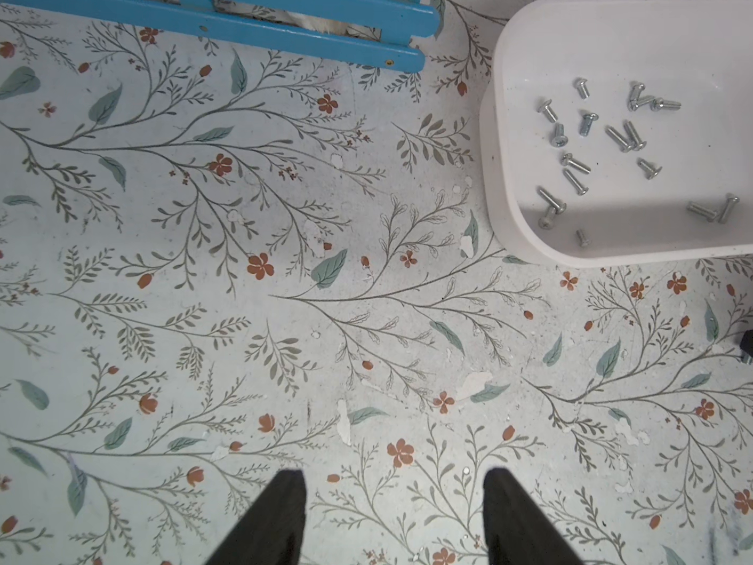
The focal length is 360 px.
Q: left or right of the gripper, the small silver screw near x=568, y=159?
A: right
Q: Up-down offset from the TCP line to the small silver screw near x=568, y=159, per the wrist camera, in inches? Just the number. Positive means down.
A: -1.7
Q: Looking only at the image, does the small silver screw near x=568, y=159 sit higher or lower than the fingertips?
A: higher
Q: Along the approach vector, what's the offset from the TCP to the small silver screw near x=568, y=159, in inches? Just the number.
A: 9.2
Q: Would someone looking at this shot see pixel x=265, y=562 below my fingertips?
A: yes
